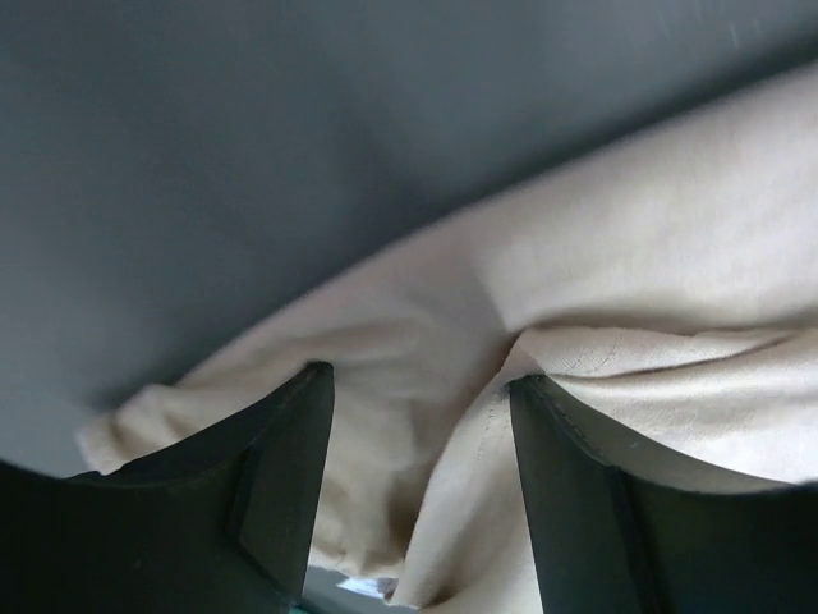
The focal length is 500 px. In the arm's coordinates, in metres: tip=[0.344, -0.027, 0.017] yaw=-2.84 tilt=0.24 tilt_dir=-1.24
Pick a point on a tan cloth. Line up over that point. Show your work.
Tan cloth: at (597, 275)
Spot straight below the gripper: (418, 372)
Error right in the image ≈ 0.045 m
Error up in the image ≈ 0.036 m
Image right, in the arm's axes = (cos(yaw), sin(yaw)) = (cos(-2.84), sin(-2.84)) = (-0.955, -0.297)
Image up, in the arm's axes = (-sin(yaw), cos(yaw)) = (0.297, -0.955)
Move = error right × image right + error up × image up = 0.045 × (-0.955, -0.297) + 0.036 × (0.297, -0.955) = (-0.032, -0.048) m
Goal = tip + move = (0.344, -0.027) + (-0.032, -0.048) = (0.312, -0.075) m
Distance to move = √((-0.032)² + (-0.048)²) = 0.058 m
Already lined up (within 0.02 m)? 0.058 ≥ 0.02, so no
